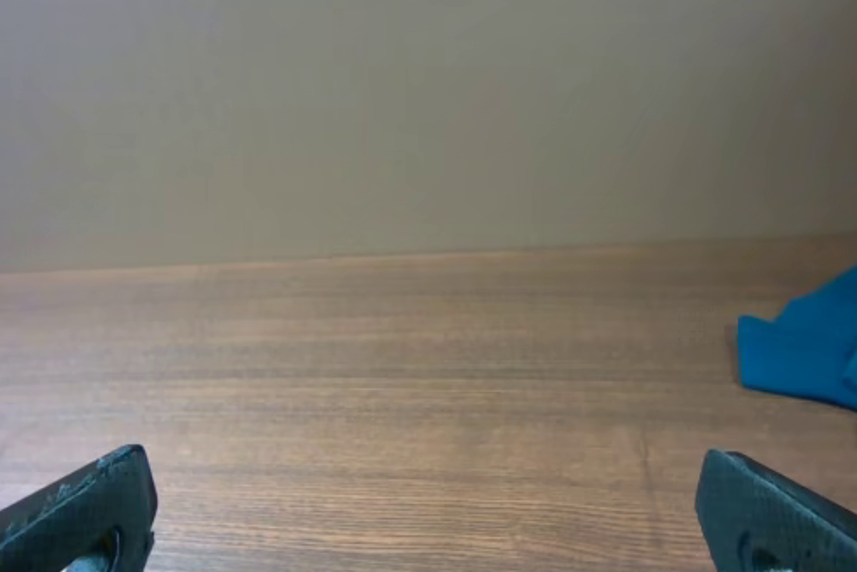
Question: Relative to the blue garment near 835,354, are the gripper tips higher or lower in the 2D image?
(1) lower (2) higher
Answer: (1)

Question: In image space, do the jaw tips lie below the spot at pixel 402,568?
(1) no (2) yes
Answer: (1)

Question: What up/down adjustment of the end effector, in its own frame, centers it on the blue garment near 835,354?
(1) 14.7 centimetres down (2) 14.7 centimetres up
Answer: (1)

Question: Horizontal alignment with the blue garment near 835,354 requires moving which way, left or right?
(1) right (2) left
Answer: (1)

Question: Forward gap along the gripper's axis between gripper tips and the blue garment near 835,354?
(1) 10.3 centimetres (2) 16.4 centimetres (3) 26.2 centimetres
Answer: (3)

